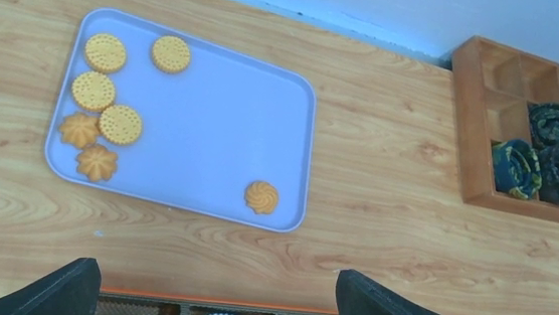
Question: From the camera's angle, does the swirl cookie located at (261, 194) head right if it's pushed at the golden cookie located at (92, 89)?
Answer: No.

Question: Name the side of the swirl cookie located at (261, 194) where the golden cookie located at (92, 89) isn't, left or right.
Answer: Right.

